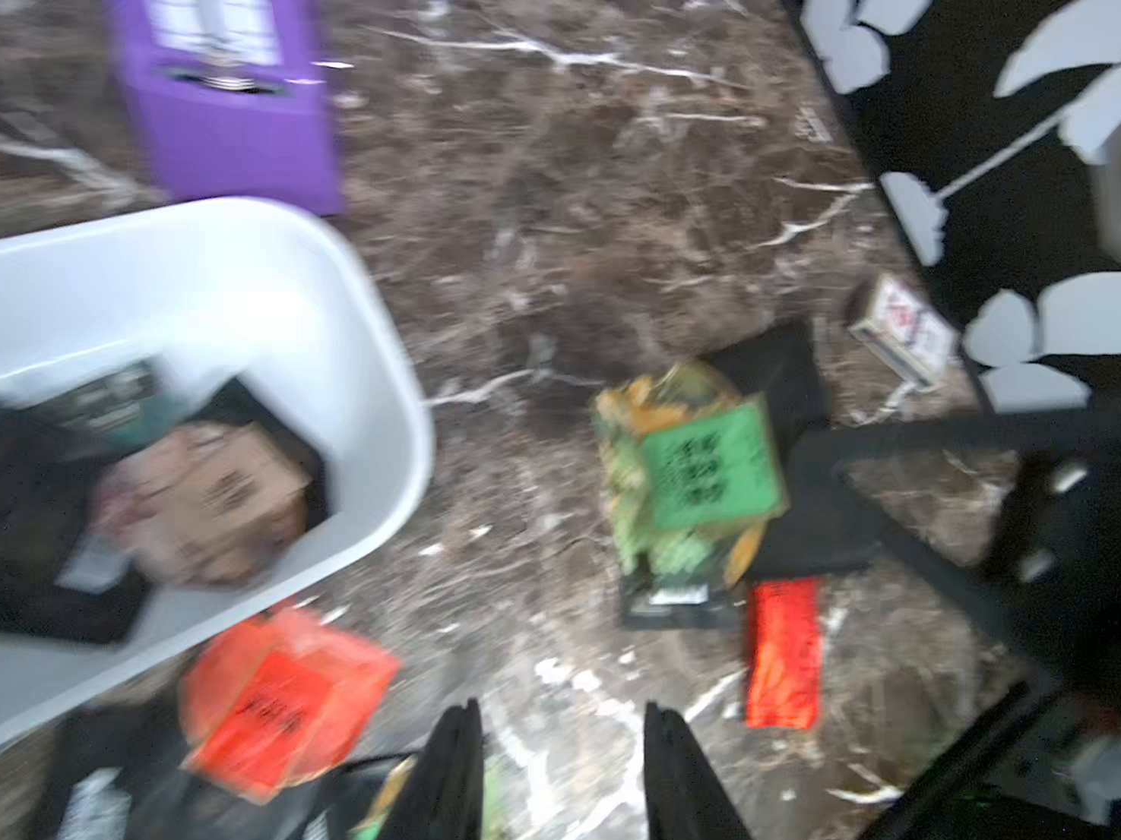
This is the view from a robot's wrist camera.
The red sachet is approximately 7.9cm in width.
The depth of the red sachet is 23.7cm.
